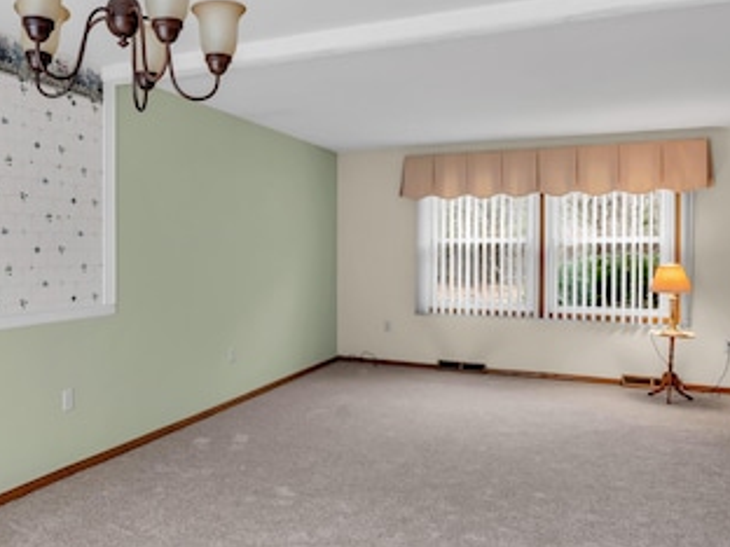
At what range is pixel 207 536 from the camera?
2.88m

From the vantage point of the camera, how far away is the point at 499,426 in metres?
4.96

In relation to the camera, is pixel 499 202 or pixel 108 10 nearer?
pixel 108 10

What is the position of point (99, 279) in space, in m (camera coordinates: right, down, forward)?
(-1.54, 0.03, 3.77)

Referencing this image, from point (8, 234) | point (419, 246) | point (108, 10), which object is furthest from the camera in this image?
point (419, 246)

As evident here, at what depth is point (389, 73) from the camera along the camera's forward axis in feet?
13.4

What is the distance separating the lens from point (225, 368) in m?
5.12

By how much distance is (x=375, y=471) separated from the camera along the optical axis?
388cm

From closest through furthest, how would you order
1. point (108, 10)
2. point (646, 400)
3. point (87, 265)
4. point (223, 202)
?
point (108, 10), point (87, 265), point (223, 202), point (646, 400)

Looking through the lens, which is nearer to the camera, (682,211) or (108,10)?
(108,10)

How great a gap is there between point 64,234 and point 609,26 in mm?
2845

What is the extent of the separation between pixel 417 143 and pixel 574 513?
4144mm

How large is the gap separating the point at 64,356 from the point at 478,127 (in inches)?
153

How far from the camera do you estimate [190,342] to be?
4644 mm

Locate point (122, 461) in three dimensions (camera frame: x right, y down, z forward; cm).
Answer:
(-139, 107, 378)

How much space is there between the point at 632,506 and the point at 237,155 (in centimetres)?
339

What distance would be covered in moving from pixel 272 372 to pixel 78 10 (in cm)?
368

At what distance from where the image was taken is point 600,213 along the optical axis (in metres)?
6.66

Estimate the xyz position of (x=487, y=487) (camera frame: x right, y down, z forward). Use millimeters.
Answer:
(584, 1082, 3728)

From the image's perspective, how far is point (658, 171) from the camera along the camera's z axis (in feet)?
20.5

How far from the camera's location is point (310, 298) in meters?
6.61

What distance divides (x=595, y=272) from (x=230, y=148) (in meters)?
3.54

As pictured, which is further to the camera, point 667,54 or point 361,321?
point 361,321
